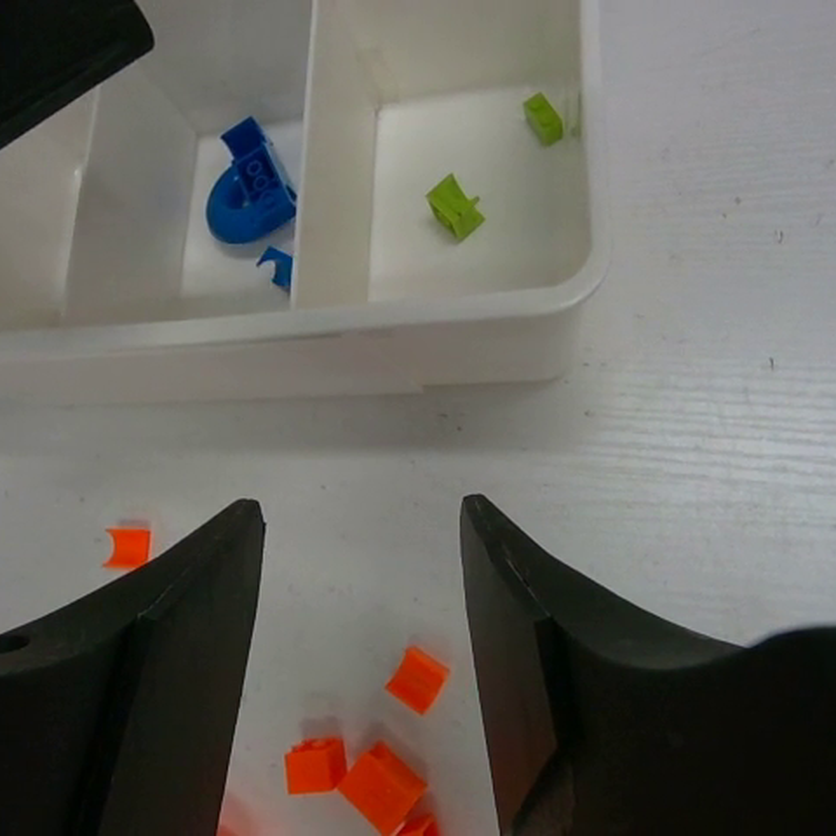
How much is the width of the orange brick at [317, 761]? Reply in plain English.
The real width of the orange brick at [317, 761] is roughly 0.8 inches.
